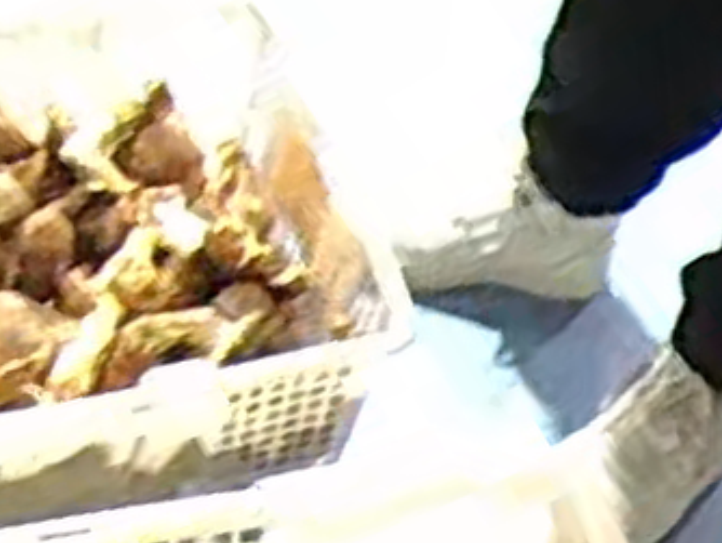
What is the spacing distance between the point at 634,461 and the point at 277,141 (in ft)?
1.197

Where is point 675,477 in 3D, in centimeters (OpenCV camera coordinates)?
(24.3, 15.9, 115.8)

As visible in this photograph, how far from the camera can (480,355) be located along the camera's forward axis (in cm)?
127.5

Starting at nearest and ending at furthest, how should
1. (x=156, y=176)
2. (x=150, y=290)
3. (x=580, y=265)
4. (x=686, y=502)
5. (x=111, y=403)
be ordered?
(x=111, y=403)
(x=150, y=290)
(x=156, y=176)
(x=686, y=502)
(x=580, y=265)

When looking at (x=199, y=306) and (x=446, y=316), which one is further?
(x=446, y=316)

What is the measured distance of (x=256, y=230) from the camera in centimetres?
97.4

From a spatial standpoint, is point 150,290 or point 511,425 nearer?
point 150,290

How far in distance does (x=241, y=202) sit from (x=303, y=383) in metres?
0.157

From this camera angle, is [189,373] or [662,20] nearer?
[189,373]

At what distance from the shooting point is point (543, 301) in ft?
4.239

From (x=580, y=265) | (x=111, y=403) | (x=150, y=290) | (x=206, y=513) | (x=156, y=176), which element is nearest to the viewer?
(x=206, y=513)

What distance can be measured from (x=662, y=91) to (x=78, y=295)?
0.424 m

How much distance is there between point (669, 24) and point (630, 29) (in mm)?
26

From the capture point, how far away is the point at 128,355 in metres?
0.911

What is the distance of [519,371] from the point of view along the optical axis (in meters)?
1.269

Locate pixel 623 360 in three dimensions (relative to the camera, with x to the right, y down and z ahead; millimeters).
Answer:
(223, 75, 1269)

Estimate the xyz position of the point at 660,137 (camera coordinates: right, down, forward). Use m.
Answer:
(0.215, -0.097, 1.068)

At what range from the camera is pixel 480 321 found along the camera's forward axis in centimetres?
128.4

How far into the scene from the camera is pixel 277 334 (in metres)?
0.956

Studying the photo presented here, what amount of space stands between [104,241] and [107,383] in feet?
0.468

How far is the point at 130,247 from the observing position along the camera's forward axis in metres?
0.990

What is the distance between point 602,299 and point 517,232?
0.105 meters

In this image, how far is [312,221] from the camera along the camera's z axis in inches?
39.96
